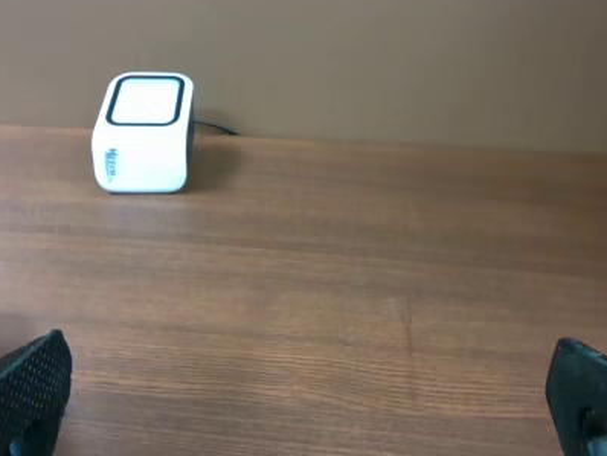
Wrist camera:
Question: Question for the scene: gripper goes 200 millimeters ahead in its facing direction — is the white scanner still beyond it? Yes or no?
Answer: yes

Question: Measure the sideways offset of the white scanner from the jaws. In millimetres, please.
Answer: left: 165 millimeters

